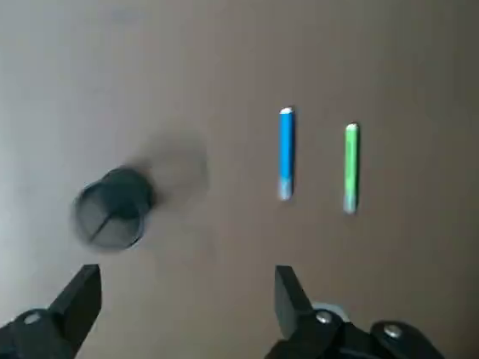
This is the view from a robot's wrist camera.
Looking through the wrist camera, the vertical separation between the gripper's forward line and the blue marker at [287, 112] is 0.080 meters up.
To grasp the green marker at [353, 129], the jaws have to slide right.
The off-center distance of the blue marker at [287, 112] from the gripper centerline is 0.125 meters right.
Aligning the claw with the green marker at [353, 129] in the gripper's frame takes 0.228 meters right and 0.055 meters up.
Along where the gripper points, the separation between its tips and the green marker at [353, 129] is 0.351 meters.
